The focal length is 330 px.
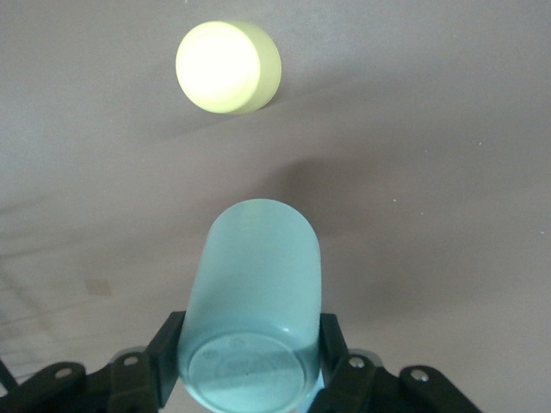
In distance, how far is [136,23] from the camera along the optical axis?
0.284m

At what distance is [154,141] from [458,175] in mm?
296

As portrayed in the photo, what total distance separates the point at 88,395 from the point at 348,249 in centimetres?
28.8

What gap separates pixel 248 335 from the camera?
4.81 inches

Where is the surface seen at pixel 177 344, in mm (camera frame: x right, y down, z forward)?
(-41, 56, 135)

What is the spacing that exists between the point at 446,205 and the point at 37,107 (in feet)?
1.349

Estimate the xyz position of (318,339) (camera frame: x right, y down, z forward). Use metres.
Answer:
(0.017, 0.055, 0.138)

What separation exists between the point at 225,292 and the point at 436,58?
0.268m

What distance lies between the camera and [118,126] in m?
0.320

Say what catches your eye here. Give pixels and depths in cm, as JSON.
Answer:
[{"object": "mint cup", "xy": [251, 300], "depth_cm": 12.9}]

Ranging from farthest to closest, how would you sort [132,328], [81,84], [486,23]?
[132,328] → [81,84] → [486,23]

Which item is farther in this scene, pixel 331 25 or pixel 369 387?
pixel 331 25

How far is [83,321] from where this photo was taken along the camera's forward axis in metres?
0.420

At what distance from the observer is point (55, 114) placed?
0.319m

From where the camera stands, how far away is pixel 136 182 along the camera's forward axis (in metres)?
0.342

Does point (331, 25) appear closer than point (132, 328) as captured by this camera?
Yes

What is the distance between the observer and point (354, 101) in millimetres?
299

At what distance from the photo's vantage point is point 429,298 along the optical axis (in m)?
0.375
